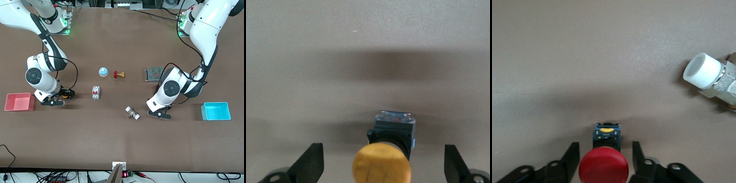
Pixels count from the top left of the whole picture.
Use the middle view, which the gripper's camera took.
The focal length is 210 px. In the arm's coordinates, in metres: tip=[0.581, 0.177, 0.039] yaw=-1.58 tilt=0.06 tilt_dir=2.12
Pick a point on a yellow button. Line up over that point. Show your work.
Yellow button: pixel (381, 170)
Spot straight below the gripper: (385, 149)
Gap right in the picture: about 0.001 m
Gap up in the picture: about 0.005 m (measured in the arm's xy plane; from this camera angle, the point appears below the landing spot)
Picture right, in the arm's axes = (cos(yaw), sin(yaw)) = (cos(-1.58), sin(-1.58)) = (-0.009, -1.000)
Picture up, in the arm's axes = (-sin(yaw), cos(yaw)) = (1.000, -0.009)
Move = gap right * picture right + gap up * picture up = 0.001 * (-0.009, -1.000) + 0.005 * (1.000, -0.009) = (0.005, -0.001) m
Target = tip + move = (0.581, 0.177) + (0.005, -0.001) = (0.586, 0.176) m
Distance to move = sqrt(0.005^2 + (-0.001)^2) = 0.005 m
Lined up before the move (within 0.02 m)? 0.005 < 0.02, so yes
